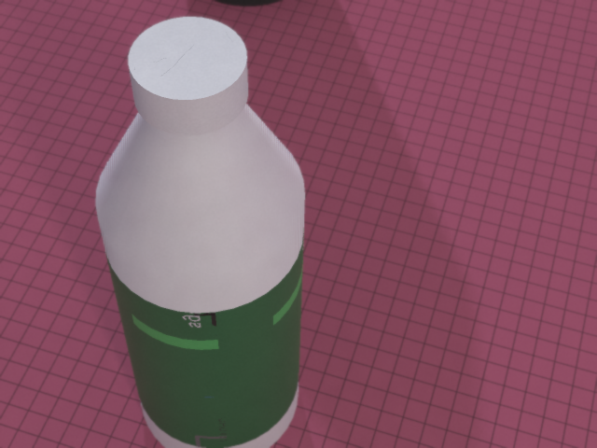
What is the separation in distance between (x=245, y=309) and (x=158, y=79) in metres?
0.080

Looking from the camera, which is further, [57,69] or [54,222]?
[57,69]

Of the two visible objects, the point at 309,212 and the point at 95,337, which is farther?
the point at 309,212

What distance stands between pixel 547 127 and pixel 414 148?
6.6 centimetres

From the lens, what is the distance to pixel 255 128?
280 millimetres

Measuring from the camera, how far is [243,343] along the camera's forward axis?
318 millimetres

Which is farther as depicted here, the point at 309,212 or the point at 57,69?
the point at 57,69

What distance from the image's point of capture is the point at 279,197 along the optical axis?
0.289 metres

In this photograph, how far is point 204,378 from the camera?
330 mm

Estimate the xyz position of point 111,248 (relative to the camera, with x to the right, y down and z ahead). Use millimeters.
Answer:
(-54, 7, 295)

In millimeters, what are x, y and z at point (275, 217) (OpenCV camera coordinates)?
(-6, -2, 288)

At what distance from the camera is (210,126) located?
10.22 inches

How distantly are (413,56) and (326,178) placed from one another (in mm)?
92

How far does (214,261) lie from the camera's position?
0.283m

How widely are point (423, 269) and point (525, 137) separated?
3.67 inches

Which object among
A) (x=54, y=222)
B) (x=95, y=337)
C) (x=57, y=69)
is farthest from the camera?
(x=57, y=69)

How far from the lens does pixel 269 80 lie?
506 mm

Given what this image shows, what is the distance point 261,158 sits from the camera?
0.281 meters

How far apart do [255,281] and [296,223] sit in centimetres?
2.0

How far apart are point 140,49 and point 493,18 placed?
316 millimetres

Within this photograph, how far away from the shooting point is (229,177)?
0.274 meters

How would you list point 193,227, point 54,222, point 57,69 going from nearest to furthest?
point 193,227 → point 54,222 → point 57,69

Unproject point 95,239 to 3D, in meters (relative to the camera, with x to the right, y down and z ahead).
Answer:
(-0.088, 0.007, 0.446)
